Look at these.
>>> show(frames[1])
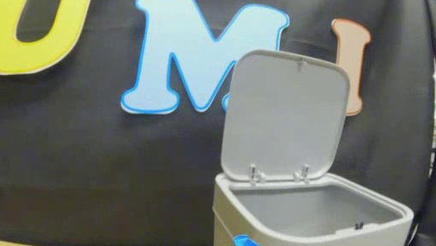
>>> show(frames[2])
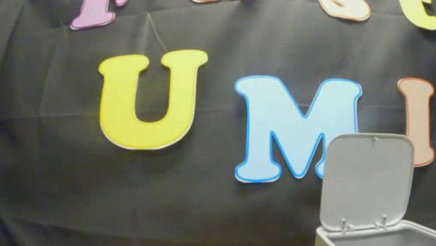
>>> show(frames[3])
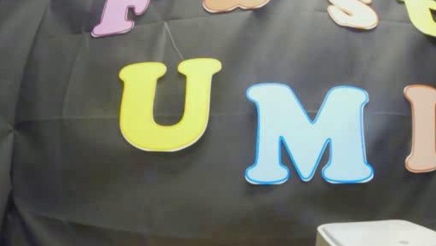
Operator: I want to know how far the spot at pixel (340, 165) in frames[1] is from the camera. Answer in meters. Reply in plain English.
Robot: Seen from the camera, the spot at pixel (340, 165) in frames[1] lies at a depth of 0.707 metres.
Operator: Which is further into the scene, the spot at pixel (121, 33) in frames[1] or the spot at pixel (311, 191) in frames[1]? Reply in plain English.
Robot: From the camera's viewpoint, the farther of the spot at pixel (121, 33) in frames[1] and the spot at pixel (311, 191) in frames[1] is the spot at pixel (121, 33) in frames[1].
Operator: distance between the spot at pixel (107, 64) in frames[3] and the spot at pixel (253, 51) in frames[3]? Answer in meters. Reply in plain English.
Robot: The straight-line distance between the spot at pixel (107, 64) in frames[3] and the spot at pixel (253, 51) in frames[3] is 0.502 metres.
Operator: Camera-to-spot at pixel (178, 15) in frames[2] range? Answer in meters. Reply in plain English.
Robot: From where the picture was taken, the spot at pixel (178, 15) in frames[2] is about 0.811 metres away.
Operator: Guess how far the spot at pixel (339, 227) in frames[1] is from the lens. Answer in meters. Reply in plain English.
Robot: The spot at pixel (339, 227) in frames[1] sits 0.385 metres from the camera.
